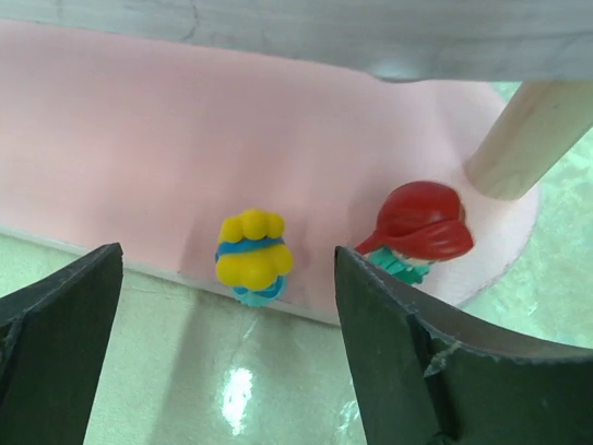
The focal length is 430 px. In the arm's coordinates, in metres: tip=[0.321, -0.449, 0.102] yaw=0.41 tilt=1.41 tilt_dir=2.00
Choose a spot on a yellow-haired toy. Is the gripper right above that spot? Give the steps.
Yellow-haired toy: pixel (252, 254)
Where the gripper would land: (227, 256)
Offset right in the picture ~ 0.009 m
Offset up in the picture ~ 0.004 m
Picture right, in the arm's axes = (cos(yaw), sin(yaw)) = (cos(0.41), sin(0.41)) = (0.917, 0.399)
Picture up, in the arm's axes = (-sin(yaw), cos(yaw)) = (-0.399, 0.917)
Move = offset right * picture right + offset up * picture up = 0.009 * (0.917, 0.399) + 0.004 * (-0.399, 0.917) = (0.007, 0.007) m
New position = tip + move = (0.321, -0.449) + (0.007, 0.007) = (0.328, -0.442) m
Length of the move = sqrt(0.007**2 + 0.007**2) = 0.010 m
Lined up (within 0.02 m)? 0.010 < 0.02, so yes
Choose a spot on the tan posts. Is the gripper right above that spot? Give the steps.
Tan posts: pixel (528, 139)
Where the gripper would land: (227, 256)
Offset right in the picture ~ 0.121 m
Offset up in the picture ~ 0.048 m
Picture right, in the arm's axes = (cos(yaw), sin(yaw)) = (cos(0.41), sin(0.41)) = (0.917, 0.399)
Picture up, in the arm's axes = (-sin(yaw), cos(yaw)) = (-0.399, 0.917)
Move = offset right * picture right + offset up * picture up = 0.121 * (0.917, 0.399) + 0.048 * (-0.399, 0.917) = (0.092, 0.092) m
New position = tip + move = (0.321, -0.449) + (0.092, 0.092) = (0.413, -0.357) m
Length of the move = sqrt(0.092**2 + 0.092**2) = 0.130 m
Lined up (within 0.02 m)? 0.130 >= 0.02, so no
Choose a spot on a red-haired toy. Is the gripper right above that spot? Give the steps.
Red-haired toy: pixel (420, 229)
Where the gripper would land: (227, 256)
Offset right in the picture ~ 0.070 m
Offset up in the picture ~ 0.011 m
Picture right, in the arm's axes = (cos(yaw), sin(yaw)) = (cos(0.41), sin(0.41)) = (0.917, 0.399)
Picture up, in the arm's axes = (-sin(yaw), cos(yaw)) = (-0.399, 0.917)
Move = offset right * picture right + offset up * picture up = 0.070 * (0.917, 0.399) + 0.011 * (-0.399, 0.917) = (0.060, 0.038) m
New position = tip + move = (0.321, -0.449) + (0.060, 0.038) = (0.381, -0.411) m
Length of the move = sqrt(0.060**2 + 0.038**2) = 0.071 m
Lined up (within 0.02 m)? 0.071 >= 0.02, so no
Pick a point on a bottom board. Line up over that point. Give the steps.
Bottom board: pixel (113, 139)
Where the gripper would land: (227, 256)
Offset right in the picture ~ -0.076 m
Offset up in the picture ~ 0.098 m
Picture right, in the arm's axes = (cos(yaw), sin(yaw)) = (cos(0.41), sin(0.41)) = (0.917, 0.399)
Picture up, in the arm's axes = (-sin(yaw), cos(yaw)) = (-0.399, 0.917)
Move = offset right * picture right + offset up * picture up = -0.076 * (0.917, 0.399) + 0.098 * (-0.399, 0.917) = (-0.109, 0.060) m
New position = tip + move = (0.321, -0.449) + (-0.109, 0.060) = (0.212, -0.389) m
Length of the move = sqrt((-0.109)**2 + 0.060**2) = 0.124 m
Already lined up (within 0.02 m)? 0.124 >= 0.02, so no
